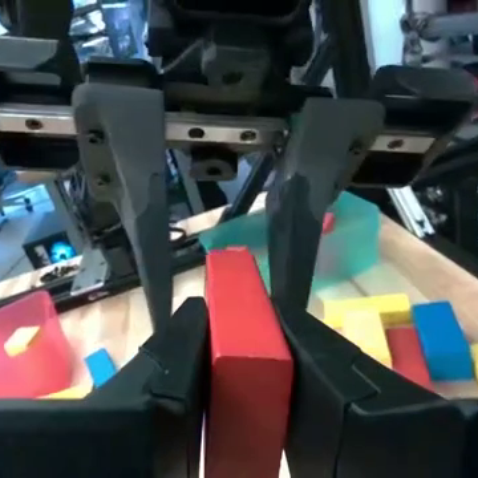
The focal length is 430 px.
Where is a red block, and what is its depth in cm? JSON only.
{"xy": [250, 351], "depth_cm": 7.7}
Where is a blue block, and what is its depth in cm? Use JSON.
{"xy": [448, 353], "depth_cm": 31.5}
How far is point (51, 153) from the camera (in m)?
0.186
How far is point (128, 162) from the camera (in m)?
0.140
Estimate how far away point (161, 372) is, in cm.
6.6
